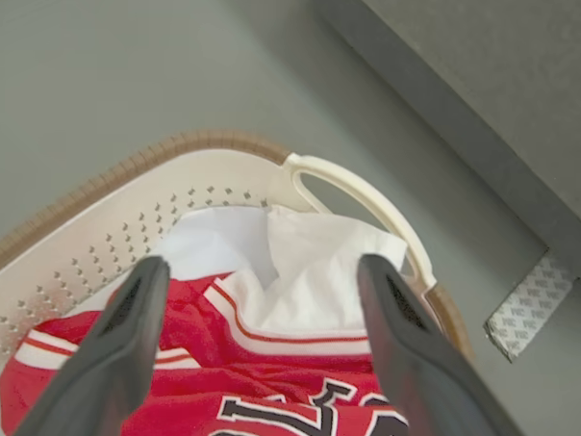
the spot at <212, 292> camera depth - 13 inches
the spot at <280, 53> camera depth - 21 inches
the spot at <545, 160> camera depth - 15 inches
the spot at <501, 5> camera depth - 14 inches
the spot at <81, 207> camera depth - 10 inches
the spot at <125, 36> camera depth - 19 inches
